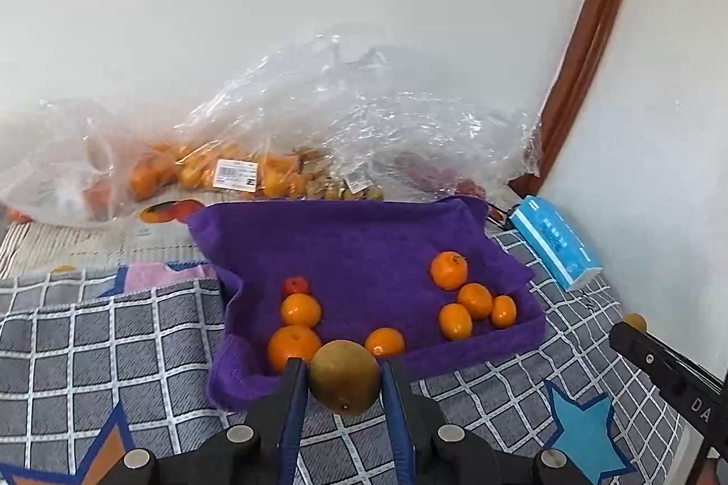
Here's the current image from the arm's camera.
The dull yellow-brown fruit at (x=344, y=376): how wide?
Approx. 2.7cm
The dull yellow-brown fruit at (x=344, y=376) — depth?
Approx. 11.4cm
